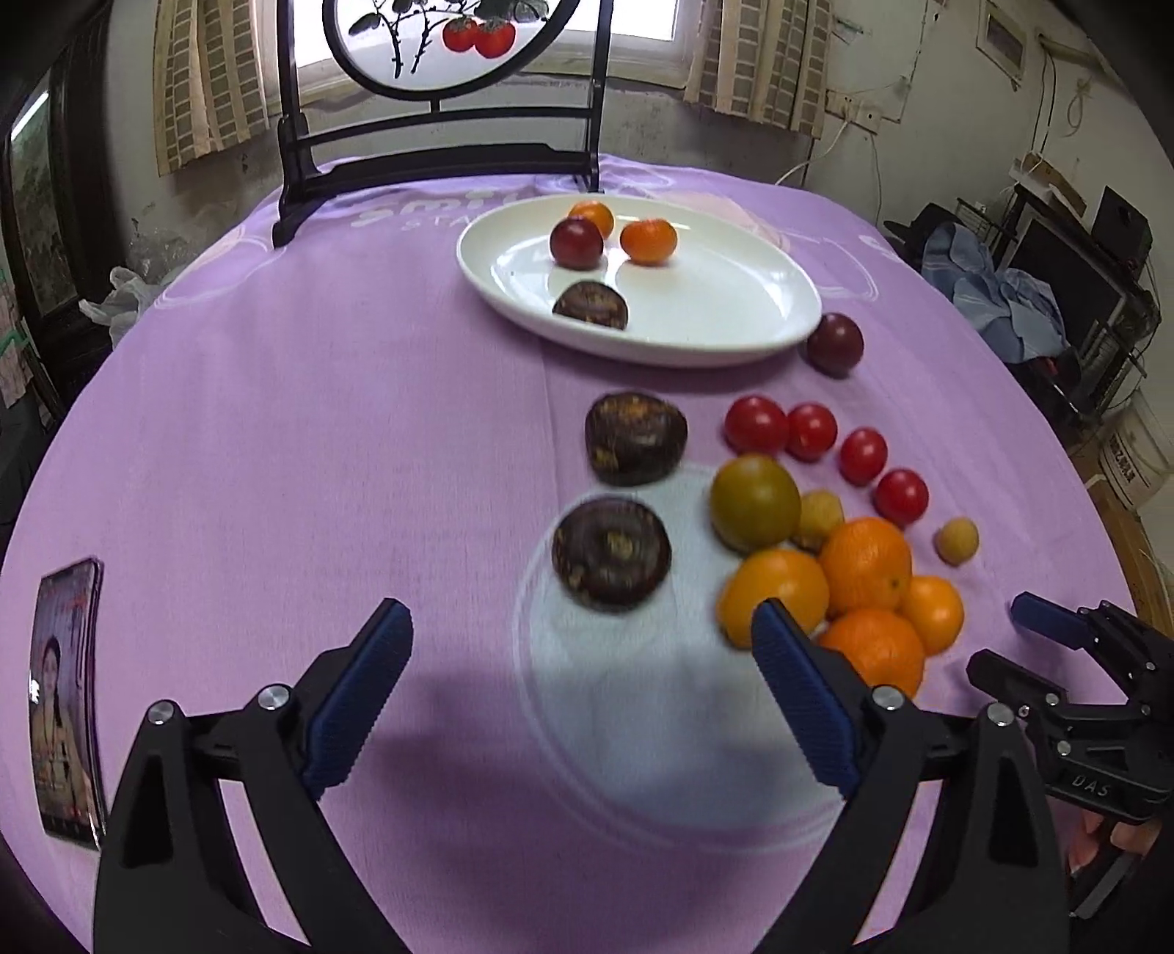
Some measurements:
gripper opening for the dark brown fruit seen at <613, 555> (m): 0.042
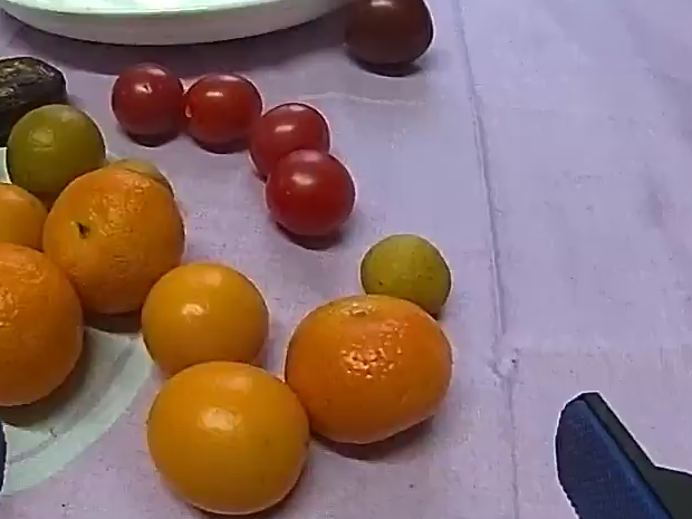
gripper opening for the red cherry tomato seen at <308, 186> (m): 0.029
